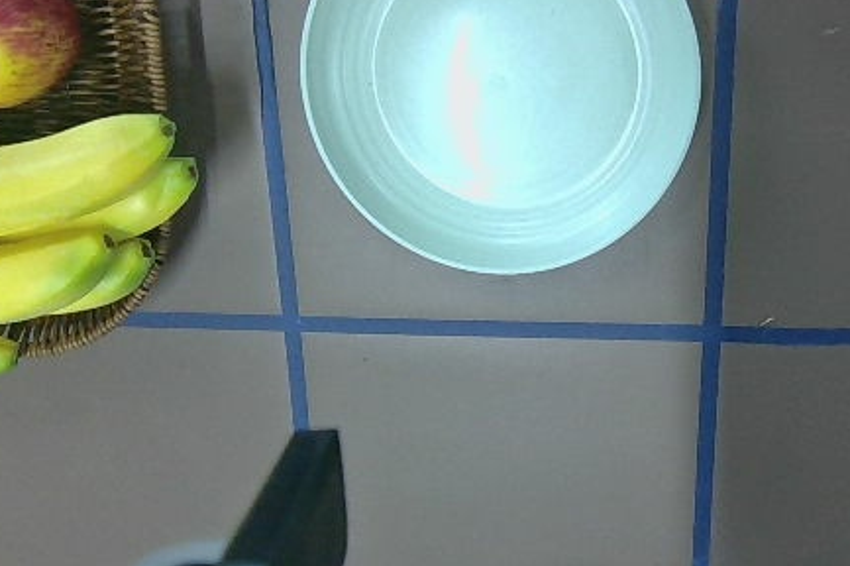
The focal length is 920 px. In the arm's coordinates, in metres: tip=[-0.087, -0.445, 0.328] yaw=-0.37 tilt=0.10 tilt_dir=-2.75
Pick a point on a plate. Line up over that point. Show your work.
Plate: pixel (503, 65)
Spot straight below the gripper: (635, 125)
Gap right in the picture: about -0.066 m
Gap up in the picture: about 0.030 m
Picture right, in the arm's axes = (cos(yaw), sin(yaw)) = (cos(-0.37), sin(-0.37)) = (0.932, -0.362)
Picture up, in the arm's axes = (-sin(yaw), cos(yaw)) = (0.362, 0.932)
Move = gap right * picture right + gap up * picture up = -0.066 * (0.932, -0.362) + 0.030 * (0.362, 0.932) = (-0.051, 0.052) m
New position = tip + move = (-0.087, -0.445) + (-0.051, 0.052) = (-0.138, -0.393) m
Length of the move = sqrt((-0.051)^2 + 0.052^2) = 0.073 m
Lined up before moving (within 0.02 m)? 0.073 >= 0.02, so no
